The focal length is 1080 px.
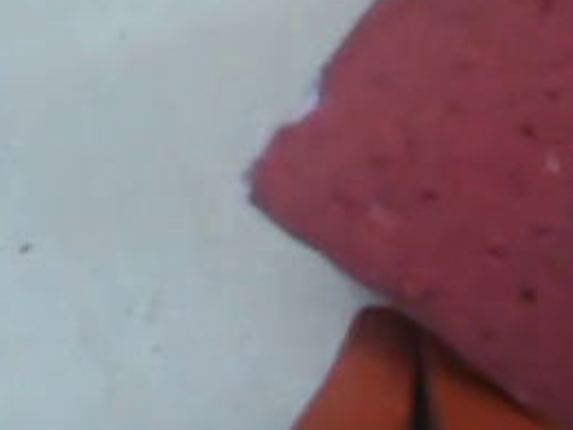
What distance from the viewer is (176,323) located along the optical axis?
14.3 cm

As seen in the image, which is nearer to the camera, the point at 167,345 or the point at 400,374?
the point at 400,374

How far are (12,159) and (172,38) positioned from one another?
0.085 ft

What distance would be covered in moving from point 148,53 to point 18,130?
0.019 m

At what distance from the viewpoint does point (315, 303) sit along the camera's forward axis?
13.9 cm

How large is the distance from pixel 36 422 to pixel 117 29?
5.2 centimetres

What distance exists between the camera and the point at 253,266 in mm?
139

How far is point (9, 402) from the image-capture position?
0.149m

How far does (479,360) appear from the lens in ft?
0.327

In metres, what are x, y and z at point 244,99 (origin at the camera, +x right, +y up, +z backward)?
(-0.005, 0.014, -0.135)

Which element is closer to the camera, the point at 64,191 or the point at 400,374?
the point at 400,374

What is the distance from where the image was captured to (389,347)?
0.104 metres

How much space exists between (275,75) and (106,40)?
0.022m

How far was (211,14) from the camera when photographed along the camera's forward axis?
0.134 meters

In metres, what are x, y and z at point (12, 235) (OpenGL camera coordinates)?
(-0.034, -0.002, -0.145)

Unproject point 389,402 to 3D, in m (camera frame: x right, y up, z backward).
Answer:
(0.009, -0.016, -0.094)

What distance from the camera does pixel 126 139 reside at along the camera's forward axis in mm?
139

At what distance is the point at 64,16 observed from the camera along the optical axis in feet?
0.453

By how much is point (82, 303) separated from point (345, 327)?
0.110 feet
